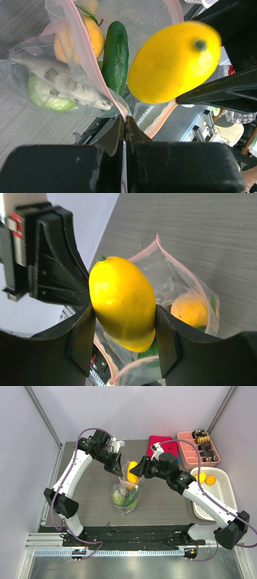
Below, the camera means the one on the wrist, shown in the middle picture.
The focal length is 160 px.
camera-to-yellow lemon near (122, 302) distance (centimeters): 11.7
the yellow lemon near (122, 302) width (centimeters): 5.1
